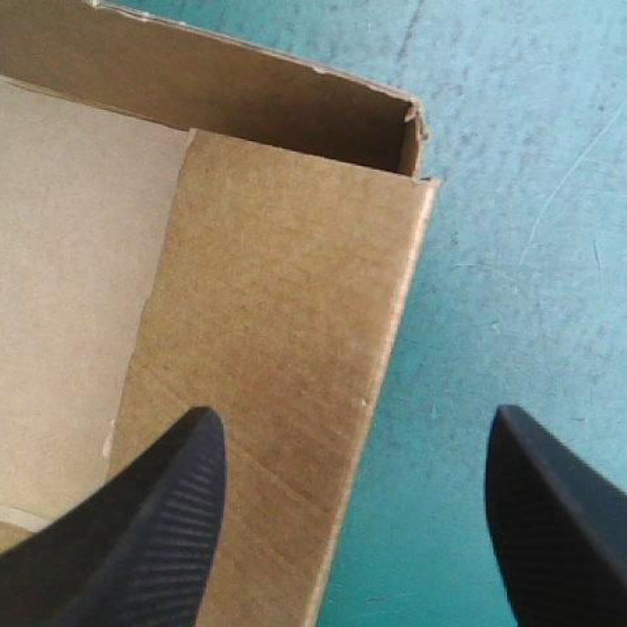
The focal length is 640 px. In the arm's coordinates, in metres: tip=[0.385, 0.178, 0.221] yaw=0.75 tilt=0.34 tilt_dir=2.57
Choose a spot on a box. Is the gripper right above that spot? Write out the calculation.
Box: pixel (85, 221)
Spot straight below the gripper: (375, 351)
Offset right in the picture ≈ -0.117 m
Offset up in the picture ≈ 0.050 m
Picture right, in the arm's axes = (cos(yaw), sin(yaw)) = (cos(0.75), sin(0.75)) = (0.732, 0.682)
Picture up, in the arm's axes = (-sin(yaw), cos(yaw)) = (-0.682, 0.732)
Move = offset right × picture right + offset up × picture up = -0.117 × (0.732, 0.682) + 0.050 × (-0.682, 0.732) = (-0.120, -0.043) m
Goal = tip + move = (0.385, 0.178) + (-0.120, -0.043) = (0.265, 0.135) m
Distance to move = √((-0.120)² + (-0.043)²) = 0.127 m
Lined up (within 0.02 m)? 0.127 ≥ 0.02, so no
